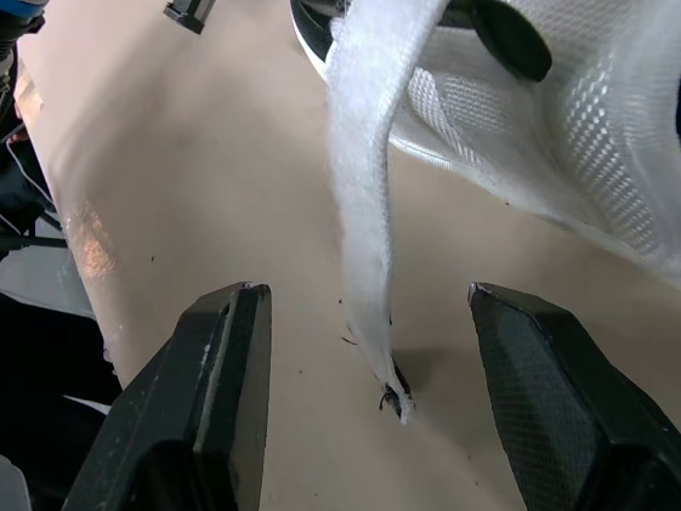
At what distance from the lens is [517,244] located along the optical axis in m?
0.119

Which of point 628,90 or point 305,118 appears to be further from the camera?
point 305,118

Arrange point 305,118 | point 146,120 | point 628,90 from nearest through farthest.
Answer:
1. point 628,90
2. point 305,118
3. point 146,120

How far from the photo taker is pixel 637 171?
2.76 inches

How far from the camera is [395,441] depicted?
0.113 m

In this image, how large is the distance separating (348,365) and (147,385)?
6.9cm

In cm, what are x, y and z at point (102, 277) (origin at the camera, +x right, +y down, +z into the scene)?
(-11.1, 1.0, 21.5)

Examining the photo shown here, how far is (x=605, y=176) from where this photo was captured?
0.075 m

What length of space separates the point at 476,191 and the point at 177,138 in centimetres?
15.2

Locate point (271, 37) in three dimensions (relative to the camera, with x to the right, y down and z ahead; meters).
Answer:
(-0.031, -0.096, 0.205)

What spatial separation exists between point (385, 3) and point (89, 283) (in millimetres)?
206

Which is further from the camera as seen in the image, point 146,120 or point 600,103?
point 146,120

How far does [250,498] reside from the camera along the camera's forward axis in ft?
0.217

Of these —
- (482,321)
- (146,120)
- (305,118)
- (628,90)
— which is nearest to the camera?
(628,90)

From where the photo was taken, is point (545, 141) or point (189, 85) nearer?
point (545, 141)

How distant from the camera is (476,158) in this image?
111 mm

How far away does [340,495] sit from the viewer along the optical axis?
0.115 metres

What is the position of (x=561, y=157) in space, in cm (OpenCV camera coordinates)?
(3.7, -1.6, 8.0)

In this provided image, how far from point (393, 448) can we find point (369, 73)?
85mm

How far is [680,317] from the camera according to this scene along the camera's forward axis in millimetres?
97

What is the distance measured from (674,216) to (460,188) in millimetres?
60

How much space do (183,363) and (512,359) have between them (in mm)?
54

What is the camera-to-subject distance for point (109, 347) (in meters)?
0.194
